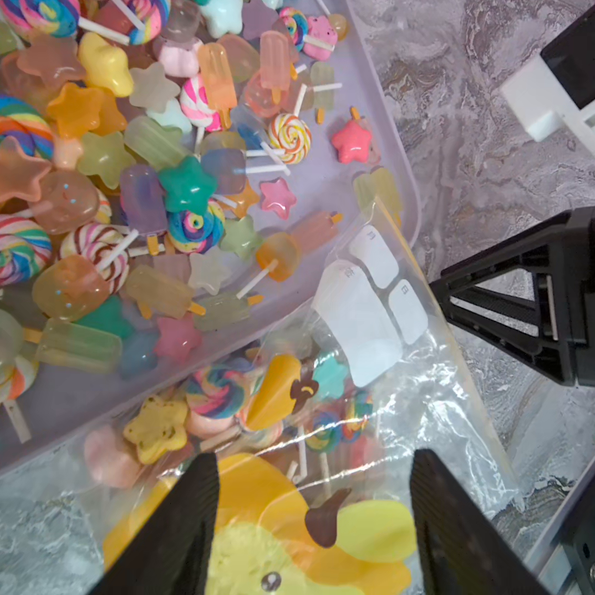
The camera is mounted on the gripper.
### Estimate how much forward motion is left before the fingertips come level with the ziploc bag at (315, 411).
Around 4.9 cm forward.

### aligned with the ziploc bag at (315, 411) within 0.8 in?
No.

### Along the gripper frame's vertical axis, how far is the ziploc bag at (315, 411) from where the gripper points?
It's 3.5 cm down.

